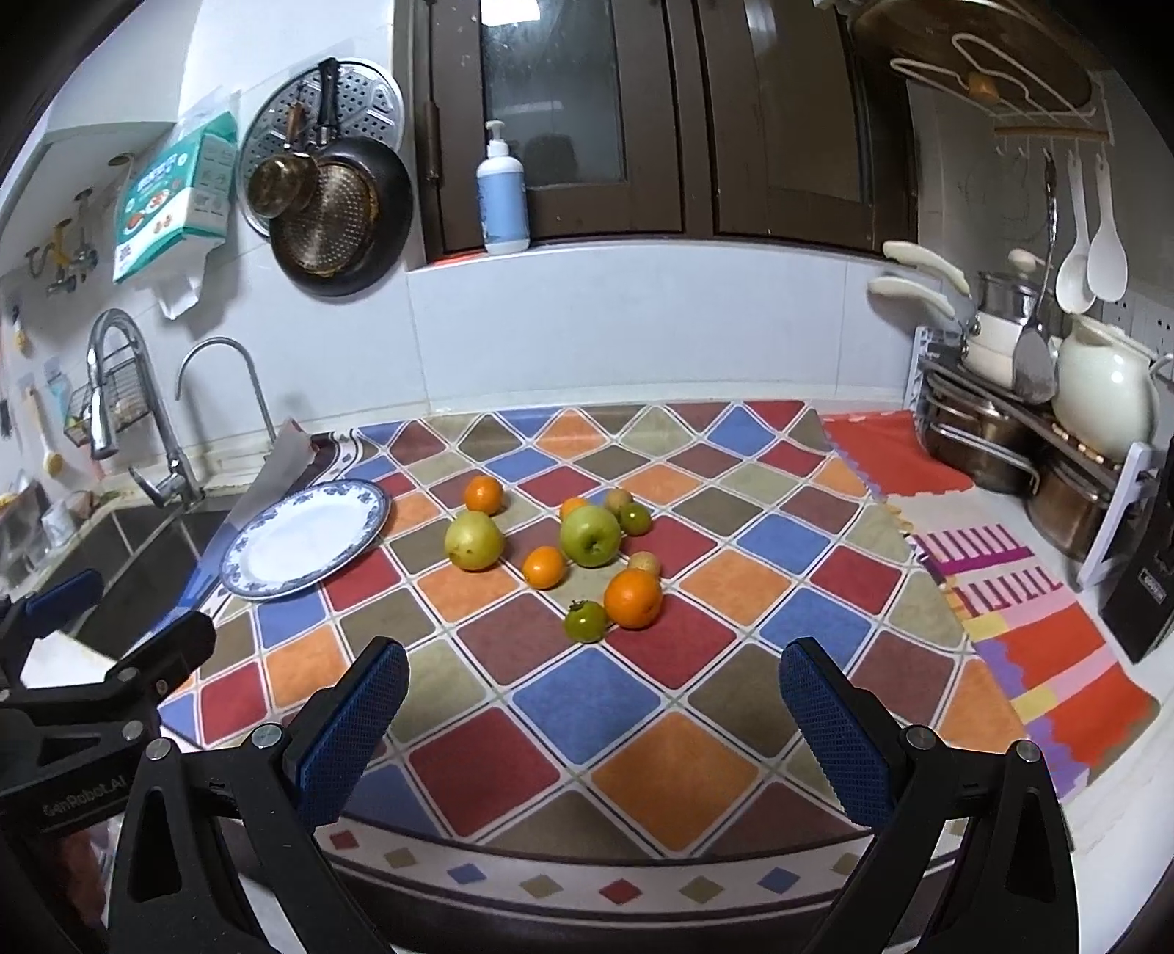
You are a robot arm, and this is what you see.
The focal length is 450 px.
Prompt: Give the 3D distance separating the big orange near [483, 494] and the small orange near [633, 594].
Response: I get 20.1 centimeters.

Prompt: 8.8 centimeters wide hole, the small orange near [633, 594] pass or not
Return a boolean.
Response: true

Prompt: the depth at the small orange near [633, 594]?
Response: Depth: 29.4 centimeters.

